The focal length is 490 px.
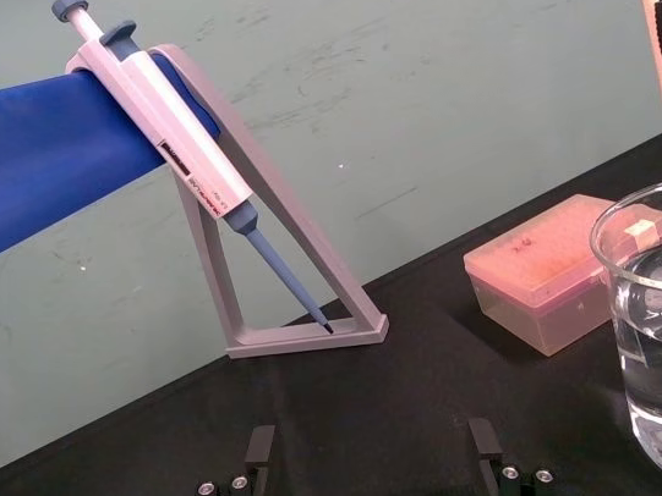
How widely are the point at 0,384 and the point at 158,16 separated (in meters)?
0.550

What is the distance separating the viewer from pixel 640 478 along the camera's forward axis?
226 millimetres

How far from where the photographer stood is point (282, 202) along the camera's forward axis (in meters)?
0.355

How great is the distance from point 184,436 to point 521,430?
26.0 centimetres

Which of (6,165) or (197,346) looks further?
(197,346)

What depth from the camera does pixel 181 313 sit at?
0.734 metres

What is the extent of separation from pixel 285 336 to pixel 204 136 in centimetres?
22.1

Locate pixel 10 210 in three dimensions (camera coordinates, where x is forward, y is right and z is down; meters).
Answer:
(0.253, -0.163, -0.019)

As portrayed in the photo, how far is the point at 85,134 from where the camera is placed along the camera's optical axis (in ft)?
0.872

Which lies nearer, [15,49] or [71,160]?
[71,160]

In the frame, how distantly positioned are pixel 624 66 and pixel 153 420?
34.36 inches

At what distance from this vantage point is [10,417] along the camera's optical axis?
727 mm

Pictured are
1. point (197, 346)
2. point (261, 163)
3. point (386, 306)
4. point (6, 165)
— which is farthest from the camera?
point (197, 346)

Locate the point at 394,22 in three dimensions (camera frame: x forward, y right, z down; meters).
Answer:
(0.665, 0.087, -0.310)

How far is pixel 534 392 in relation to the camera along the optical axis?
28.9 cm

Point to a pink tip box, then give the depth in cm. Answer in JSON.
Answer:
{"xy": [559, 269], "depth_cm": 28.5}

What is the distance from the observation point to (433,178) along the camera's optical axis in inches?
30.27

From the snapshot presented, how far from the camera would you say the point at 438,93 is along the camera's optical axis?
28.36 inches
